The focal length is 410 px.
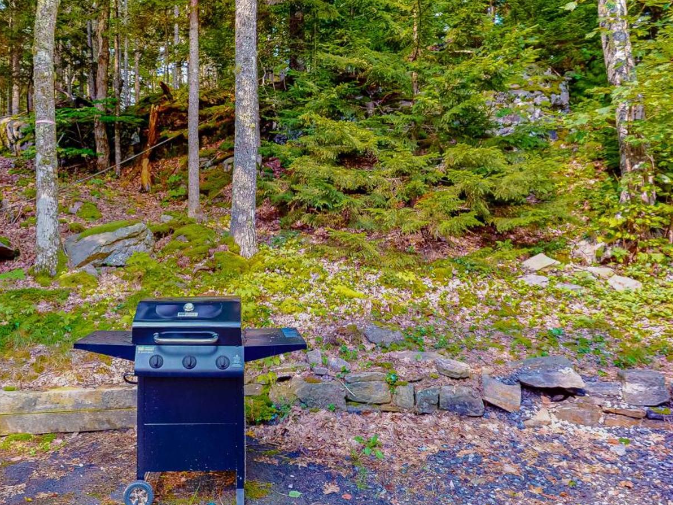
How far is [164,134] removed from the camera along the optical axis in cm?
1058

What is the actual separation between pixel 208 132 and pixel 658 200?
9.33 m

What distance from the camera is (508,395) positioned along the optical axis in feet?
12.8

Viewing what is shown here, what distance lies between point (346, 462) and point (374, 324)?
180 cm

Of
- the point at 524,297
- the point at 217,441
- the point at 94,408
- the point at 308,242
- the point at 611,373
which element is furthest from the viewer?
the point at 308,242

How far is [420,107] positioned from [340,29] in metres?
3.03

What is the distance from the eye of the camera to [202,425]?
2449 mm

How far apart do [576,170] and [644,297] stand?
257 centimetres

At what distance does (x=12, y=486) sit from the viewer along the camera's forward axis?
244 centimetres

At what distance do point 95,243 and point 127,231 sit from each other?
507 mm

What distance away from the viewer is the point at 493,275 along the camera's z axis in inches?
233

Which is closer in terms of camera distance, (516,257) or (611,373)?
(611,373)

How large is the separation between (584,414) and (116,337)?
3.81 m

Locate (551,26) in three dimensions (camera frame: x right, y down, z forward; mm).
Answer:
(4177, -4614, 9644)

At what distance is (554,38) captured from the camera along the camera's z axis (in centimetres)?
970

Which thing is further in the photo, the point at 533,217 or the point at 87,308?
the point at 533,217

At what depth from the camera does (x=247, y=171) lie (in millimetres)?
6255

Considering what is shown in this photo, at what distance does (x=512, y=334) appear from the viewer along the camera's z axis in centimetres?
477

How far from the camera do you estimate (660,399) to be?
3921 mm

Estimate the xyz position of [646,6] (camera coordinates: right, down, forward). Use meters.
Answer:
(4.36, -3.60, 7.20)

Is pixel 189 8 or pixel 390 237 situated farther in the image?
pixel 189 8

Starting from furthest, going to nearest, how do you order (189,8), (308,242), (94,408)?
(189,8) → (308,242) → (94,408)

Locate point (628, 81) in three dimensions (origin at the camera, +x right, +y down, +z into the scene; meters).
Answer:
(3.46, -2.10, 6.00)
